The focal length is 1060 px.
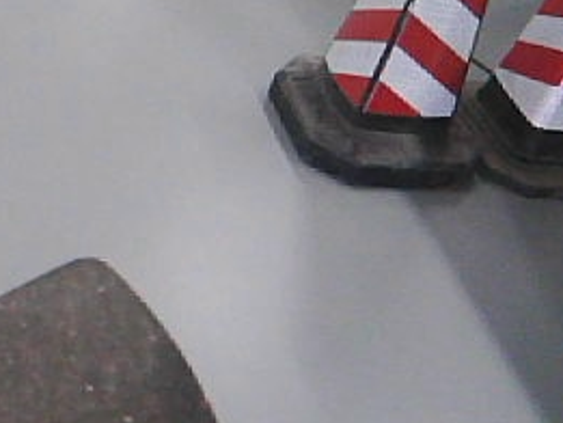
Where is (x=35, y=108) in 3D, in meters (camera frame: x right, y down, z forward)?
(-0.448, -0.190, 1.917)

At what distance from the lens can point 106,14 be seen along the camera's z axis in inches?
89.16

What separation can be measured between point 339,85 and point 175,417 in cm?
197.4

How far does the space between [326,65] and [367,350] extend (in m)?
0.70

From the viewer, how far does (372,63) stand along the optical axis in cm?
200.2

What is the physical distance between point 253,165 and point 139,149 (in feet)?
0.71

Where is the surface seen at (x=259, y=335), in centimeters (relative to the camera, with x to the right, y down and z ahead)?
(-3.2, 18.9, 162.1)

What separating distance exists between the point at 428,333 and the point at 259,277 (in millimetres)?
281

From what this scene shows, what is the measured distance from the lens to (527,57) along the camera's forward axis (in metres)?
2.22

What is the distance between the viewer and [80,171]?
1808mm

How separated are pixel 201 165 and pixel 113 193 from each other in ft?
0.68

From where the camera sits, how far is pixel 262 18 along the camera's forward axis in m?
2.45

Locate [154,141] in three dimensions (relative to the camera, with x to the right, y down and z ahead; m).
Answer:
(-0.232, -0.130, 1.945)

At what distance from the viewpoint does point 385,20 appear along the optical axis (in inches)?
78.17

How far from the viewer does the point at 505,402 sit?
1.67m

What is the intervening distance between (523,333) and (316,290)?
351 mm

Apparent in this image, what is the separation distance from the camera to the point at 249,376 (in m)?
1.54

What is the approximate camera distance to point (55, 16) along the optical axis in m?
2.20
